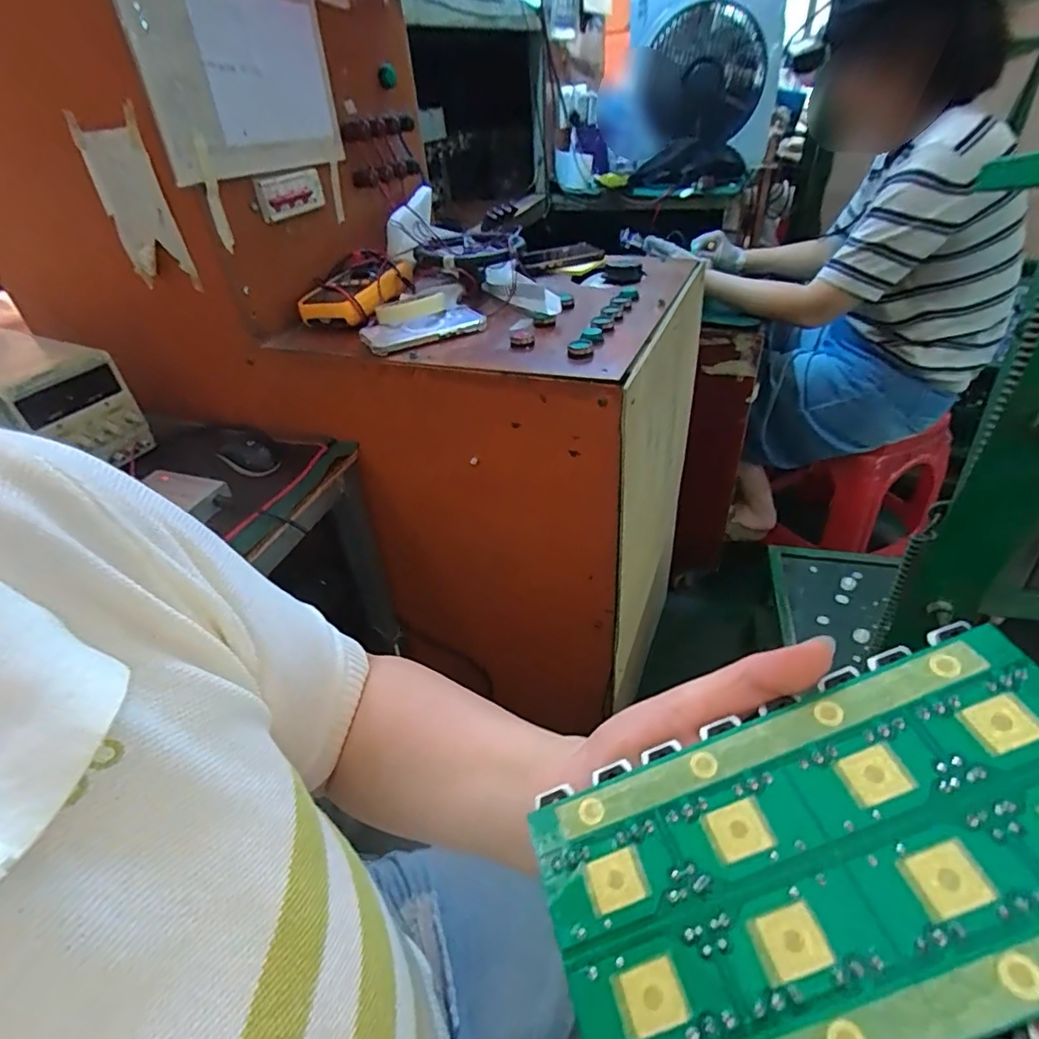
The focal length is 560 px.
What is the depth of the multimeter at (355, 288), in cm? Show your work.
Edges: (301, 320), (414, 261)
Physical span ≈ 18.3 cm
Span in the image = √((414 - 301)² + (320 - 261)²) = 127 px
Distance from the camera = focal length · physical span / span in the image = 560 · 18.3 / 127 = 80.7 cm
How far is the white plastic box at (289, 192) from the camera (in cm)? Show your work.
Edges: (254, 203), (324, 190)
Physical span ≈ 9.4 cm
Span in the image = √((324 - 254)² + (203 - 190)²) = 71 px
Distance from the camera = focal length · physical span / span in the image = 560 · 9.4 / 71 = 74.1 cm
